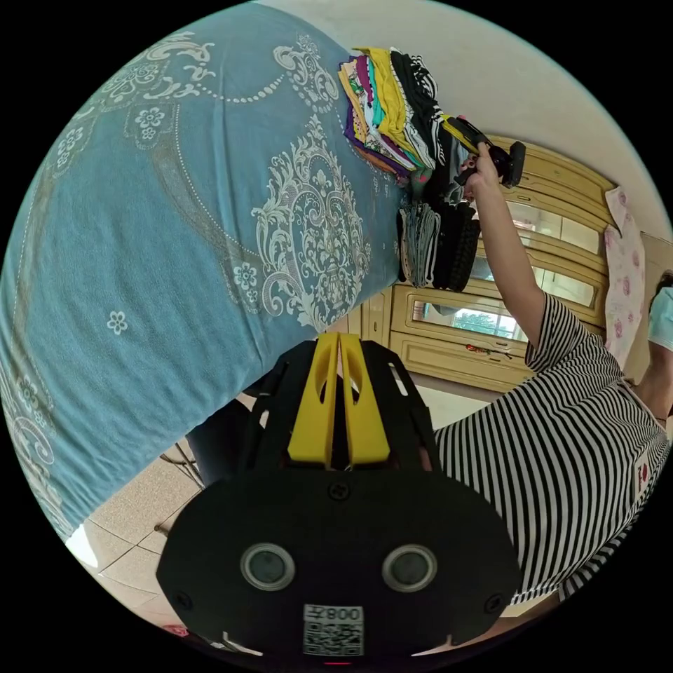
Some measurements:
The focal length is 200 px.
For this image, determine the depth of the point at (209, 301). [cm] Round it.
Roughly 22 cm from the viewpoint.
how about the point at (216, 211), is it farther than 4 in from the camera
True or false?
true
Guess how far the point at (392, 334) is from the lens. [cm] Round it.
176 cm from the camera.
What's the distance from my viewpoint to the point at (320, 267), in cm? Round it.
It's 42 cm away.
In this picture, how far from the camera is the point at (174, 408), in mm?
That's 195 mm.
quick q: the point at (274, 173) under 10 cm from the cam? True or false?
false
